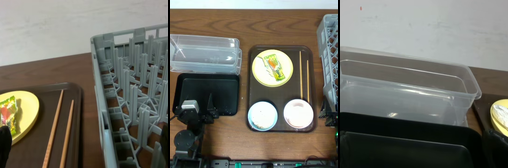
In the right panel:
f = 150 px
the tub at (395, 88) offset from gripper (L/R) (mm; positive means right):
-33
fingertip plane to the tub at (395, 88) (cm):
16
